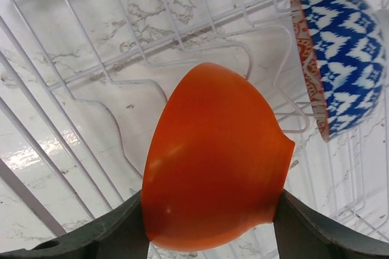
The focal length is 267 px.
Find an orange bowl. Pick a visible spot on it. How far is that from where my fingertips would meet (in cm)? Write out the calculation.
Where the fingertips would meet: pixel (213, 194), depth ≈ 14.9 cm
Orange bowl: pixel (214, 150), depth ≈ 11.6 cm
Forward = object depth - fingertip depth = 11.6 - 14.9 = -3.3 cm
Right of the fingertips ≈ 0.1 cm
Down from the fingertips ≈ -2.3 cm
Straight-line distance = √(forward² + right² + down²) = √((-3.3)² + 0.1² + (-2.3)²) = 4.0 cm
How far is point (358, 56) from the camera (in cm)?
15.1
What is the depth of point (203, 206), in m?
0.116
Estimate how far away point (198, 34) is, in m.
0.230
